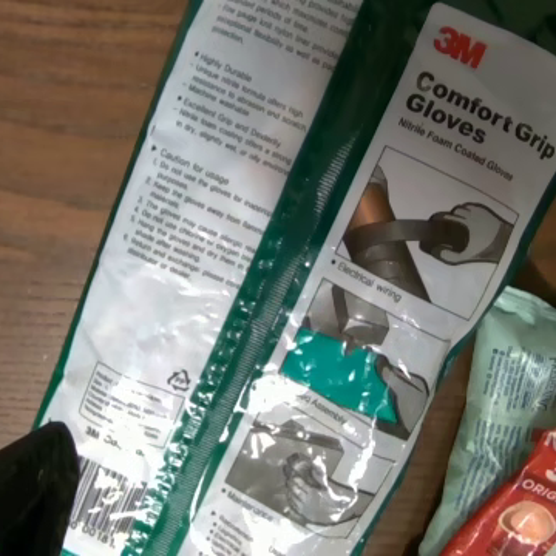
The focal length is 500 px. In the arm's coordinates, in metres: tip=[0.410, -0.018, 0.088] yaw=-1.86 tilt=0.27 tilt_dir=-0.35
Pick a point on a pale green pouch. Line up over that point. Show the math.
Pale green pouch: at (552, 354)
Where the gripper would land: (317, 340)
Error right in the image ≈ 0.078 m
Error up in the image ≈ -0.003 m
Image right, in the arm's axes = (cos(yaw), sin(yaw)) = (cos(-1.86), sin(-1.86)) = (-0.285, -0.958)
Image up, in the arm's axes = (-sin(yaw), cos(yaw)) = (0.958, -0.285)
Move = error right × image right + error up × image up = 0.078 × (-0.285, -0.958) + (-0.003) × (0.958, -0.285) = (-0.025, -0.074) m
Goal = tip + move = (0.410, -0.018) + (-0.025, -0.074) = (0.385, -0.092) m
Length of the move = √((-0.025)² + (-0.074)²) = 0.078 m
Already lined up (within 0.02 m)? 0.078 ≥ 0.02, so no
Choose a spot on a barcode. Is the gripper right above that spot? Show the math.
Barcode: at (110, 496)
Where the gripper would land: (317, 340)
Error right in the image ≈ -0.078 m
Error up in the image ≈ -0.063 m
Image right, in the arm's axes = (cos(yaw), sin(yaw)) = (cos(-1.86), sin(-1.86)) = (-0.285, -0.958)
Image up, in the arm's axes = (-sin(yaw), cos(yaw)) = (0.958, -0.285)
Move = error right × image right + error up × image up = -0.078 × (-0.285, -0.958) + (-0.063) × (0.958, -0.285) = (-0.038, 0.093) m
Goal = tip + move = (0.410, -0.018) + (-0.038, 0.093) = (0.372, 0.075) m
Length of the move = √((-0.038)² + 0.093²) = 0.100 m
Lined up (within 0.02 m)? 0.100 ≥ 0.02, so no
